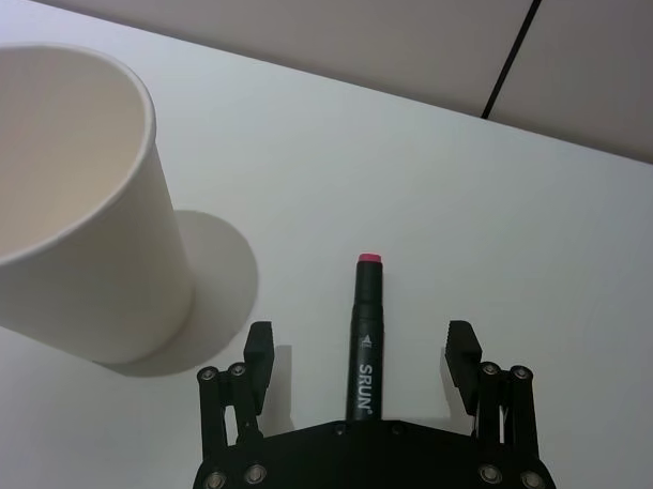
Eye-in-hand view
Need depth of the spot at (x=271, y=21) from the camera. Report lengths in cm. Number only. 30.3
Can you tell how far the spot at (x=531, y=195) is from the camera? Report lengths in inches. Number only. 10.5
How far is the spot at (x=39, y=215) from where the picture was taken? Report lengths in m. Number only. 0.175
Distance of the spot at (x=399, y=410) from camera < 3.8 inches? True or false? False.
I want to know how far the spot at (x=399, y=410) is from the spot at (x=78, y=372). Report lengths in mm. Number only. 151
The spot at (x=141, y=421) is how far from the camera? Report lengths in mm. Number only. 187
